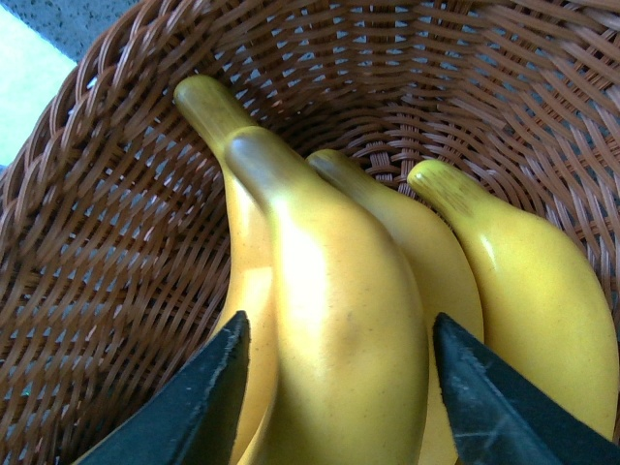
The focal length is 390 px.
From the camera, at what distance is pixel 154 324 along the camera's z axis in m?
0.164

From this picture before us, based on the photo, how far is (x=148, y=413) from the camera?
0.064 metres

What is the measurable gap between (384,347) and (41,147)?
0.116 metres

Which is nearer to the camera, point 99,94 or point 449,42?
point 99,94

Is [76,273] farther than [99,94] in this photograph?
Yes

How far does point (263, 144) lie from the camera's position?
0.364 feet

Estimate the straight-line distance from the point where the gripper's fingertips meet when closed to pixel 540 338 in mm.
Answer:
66

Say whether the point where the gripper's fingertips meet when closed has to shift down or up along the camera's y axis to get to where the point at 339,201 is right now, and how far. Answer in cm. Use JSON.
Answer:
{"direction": "up", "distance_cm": 3.2}

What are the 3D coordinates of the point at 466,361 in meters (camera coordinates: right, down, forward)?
(0.033, 0.026, 0.081)

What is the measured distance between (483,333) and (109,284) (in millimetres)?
139

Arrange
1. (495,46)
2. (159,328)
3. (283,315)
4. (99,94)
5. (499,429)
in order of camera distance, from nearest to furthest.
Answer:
(499,429)
(283,315)
(99,94)
(495,46)
(159,328)

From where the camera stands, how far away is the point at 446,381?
3.59 inches

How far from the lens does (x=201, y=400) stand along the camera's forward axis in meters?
0.067

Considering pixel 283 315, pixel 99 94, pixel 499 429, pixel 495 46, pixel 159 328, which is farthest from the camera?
pixel 159 328

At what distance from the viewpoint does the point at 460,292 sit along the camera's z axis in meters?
0.121

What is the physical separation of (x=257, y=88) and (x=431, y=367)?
114mm

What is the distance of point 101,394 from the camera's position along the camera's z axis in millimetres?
159

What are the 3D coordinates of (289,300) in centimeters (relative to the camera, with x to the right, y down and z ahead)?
(-0.5, 1.5, 9.2)

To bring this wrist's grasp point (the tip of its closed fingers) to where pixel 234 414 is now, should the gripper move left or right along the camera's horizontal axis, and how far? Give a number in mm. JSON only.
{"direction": "left", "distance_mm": 25}

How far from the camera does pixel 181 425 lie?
6.2 centimetres

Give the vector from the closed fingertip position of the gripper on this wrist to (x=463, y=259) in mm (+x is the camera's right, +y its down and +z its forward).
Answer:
(43, -15, 26)

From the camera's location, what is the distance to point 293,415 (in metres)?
0.085

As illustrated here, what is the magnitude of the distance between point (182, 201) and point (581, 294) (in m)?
0.147

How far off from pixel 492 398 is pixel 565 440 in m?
0.013

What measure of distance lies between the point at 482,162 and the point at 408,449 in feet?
0.400

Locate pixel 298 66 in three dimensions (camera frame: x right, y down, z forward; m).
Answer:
(-0.004, -0.064, 0.145)
